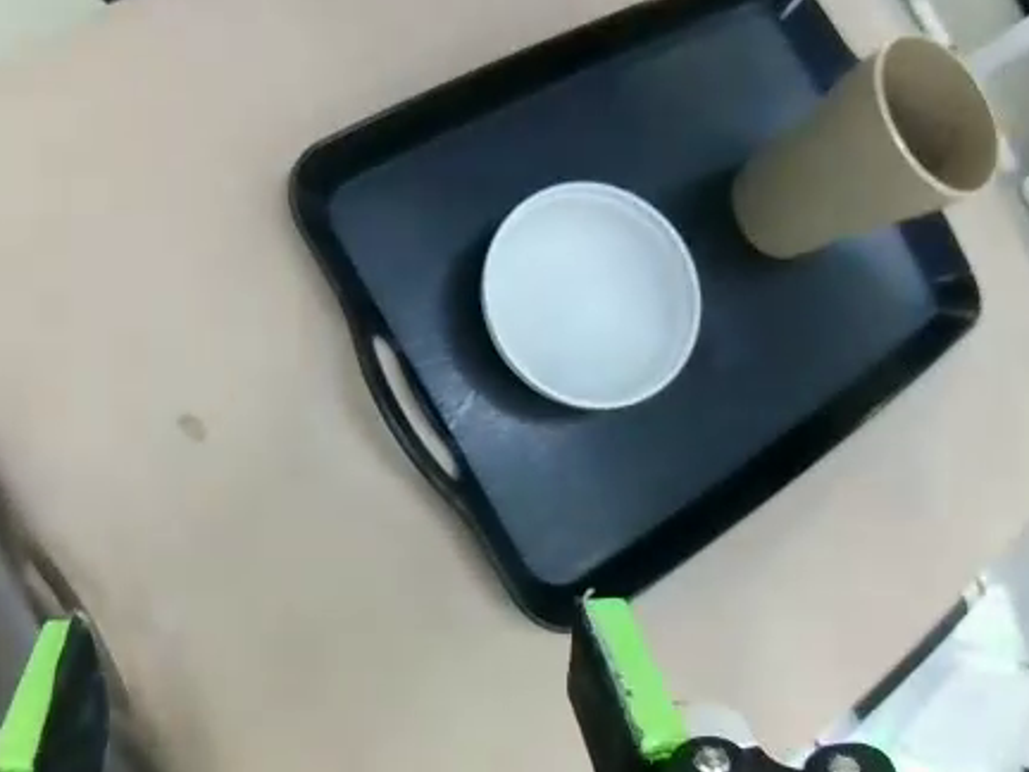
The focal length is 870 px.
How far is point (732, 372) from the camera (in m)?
0.485
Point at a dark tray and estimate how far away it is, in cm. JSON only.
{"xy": [656, 98], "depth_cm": 50.1}
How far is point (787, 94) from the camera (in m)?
0.522
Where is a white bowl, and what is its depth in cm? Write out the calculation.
Pixel: (591, 284)
Opposite edges: (510, 216), (672, 378)
Apparent size = √((672 - 510)² + (378 - 216)²) = 229 px
Physical size ≈ 11.4 cm
Depth = focal length × physical size / apparent size = 870 × 11.4 / 229 = 43.3 cm
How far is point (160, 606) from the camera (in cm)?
41.6
